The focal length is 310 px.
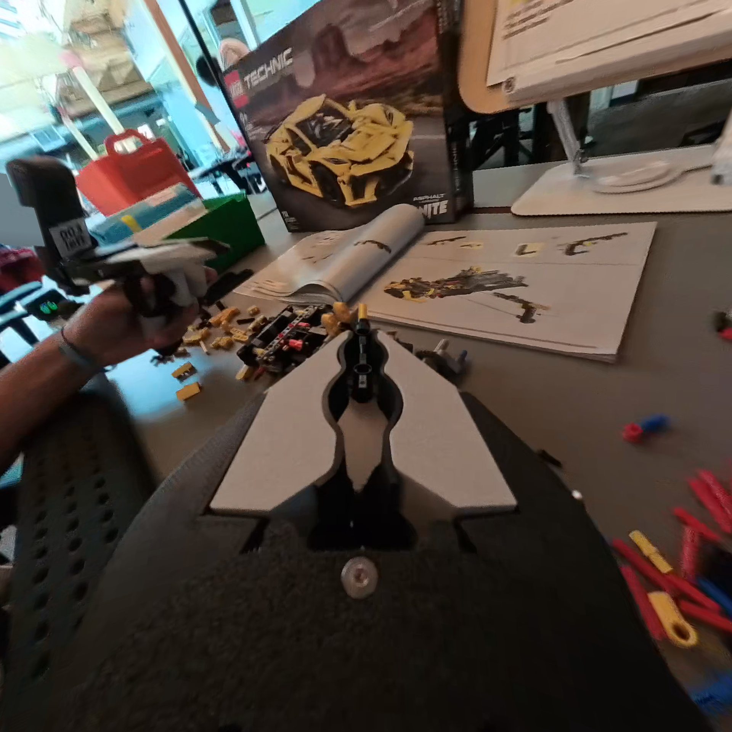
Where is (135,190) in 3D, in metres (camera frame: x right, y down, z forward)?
(-0.878, -0.670, 1.170)

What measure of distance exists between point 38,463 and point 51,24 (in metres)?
6.877

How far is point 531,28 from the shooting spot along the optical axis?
0.289m

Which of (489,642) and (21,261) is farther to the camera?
(21,261)

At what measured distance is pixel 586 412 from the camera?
189 millimetres

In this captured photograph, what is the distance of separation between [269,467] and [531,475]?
60mm

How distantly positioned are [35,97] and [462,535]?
22.581 ft

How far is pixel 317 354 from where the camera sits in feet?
0.373

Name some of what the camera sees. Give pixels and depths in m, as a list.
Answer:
- open instruction booklet (495,285): 0.304 m

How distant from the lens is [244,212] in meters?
0.616

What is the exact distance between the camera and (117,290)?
1.052ft

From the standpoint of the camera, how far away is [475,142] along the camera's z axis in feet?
7.262

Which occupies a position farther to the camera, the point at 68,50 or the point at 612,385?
the point at 68,50

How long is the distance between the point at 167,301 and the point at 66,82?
21.885 feet

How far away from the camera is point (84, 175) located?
1.212 meters

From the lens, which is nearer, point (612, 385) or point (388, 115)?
point (612, 385)

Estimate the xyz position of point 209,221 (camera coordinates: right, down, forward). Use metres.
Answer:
(-0.291, -0.268, 0.570)

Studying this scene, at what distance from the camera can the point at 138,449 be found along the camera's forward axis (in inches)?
11.69
